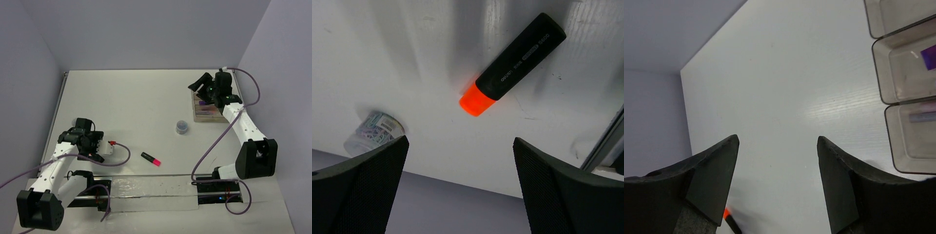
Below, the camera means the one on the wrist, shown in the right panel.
The distance separating the purple-capped highlighter seen at (923, 118) from the fingertips is 207mm.
